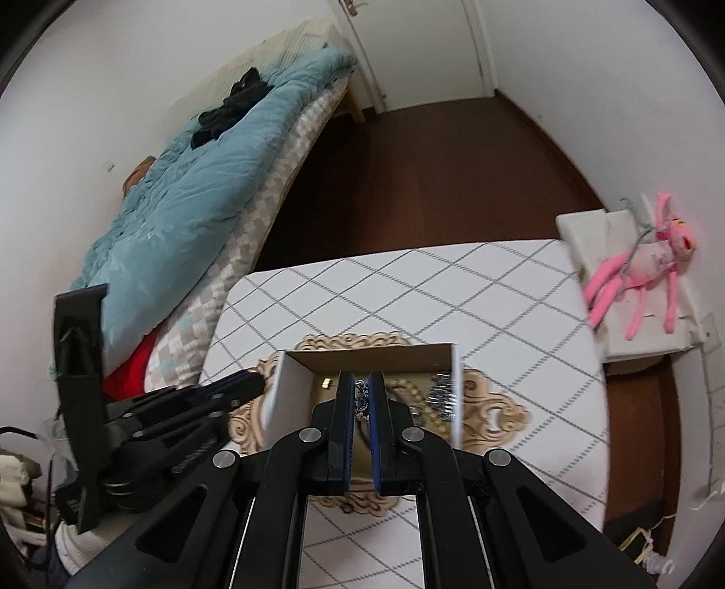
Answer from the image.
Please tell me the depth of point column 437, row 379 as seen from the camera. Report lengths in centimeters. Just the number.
28.0

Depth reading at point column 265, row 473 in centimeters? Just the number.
6.0

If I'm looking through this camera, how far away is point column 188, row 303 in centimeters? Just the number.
48.2

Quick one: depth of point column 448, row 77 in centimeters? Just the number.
141.5

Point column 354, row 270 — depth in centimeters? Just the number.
40.5

